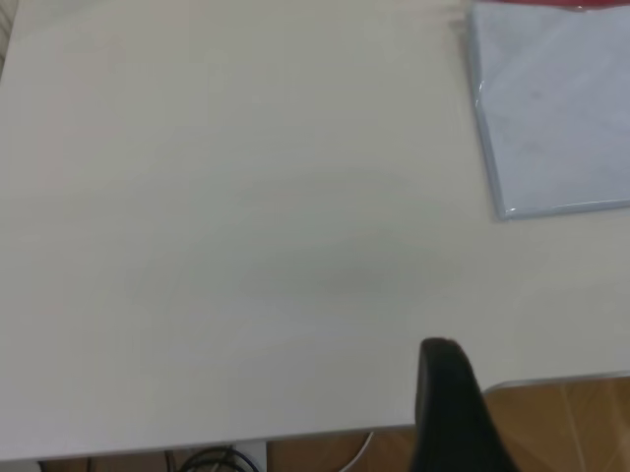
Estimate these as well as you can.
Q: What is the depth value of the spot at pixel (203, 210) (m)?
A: 0.533
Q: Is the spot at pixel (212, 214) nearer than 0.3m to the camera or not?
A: No.
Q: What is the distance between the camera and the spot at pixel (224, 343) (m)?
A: 0.483
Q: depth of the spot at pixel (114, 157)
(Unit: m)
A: 0.562
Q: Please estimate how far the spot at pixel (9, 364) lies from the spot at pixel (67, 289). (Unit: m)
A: 0.072
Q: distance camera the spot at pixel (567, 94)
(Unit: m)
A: 0.555
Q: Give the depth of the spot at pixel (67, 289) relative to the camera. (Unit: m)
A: 0.510
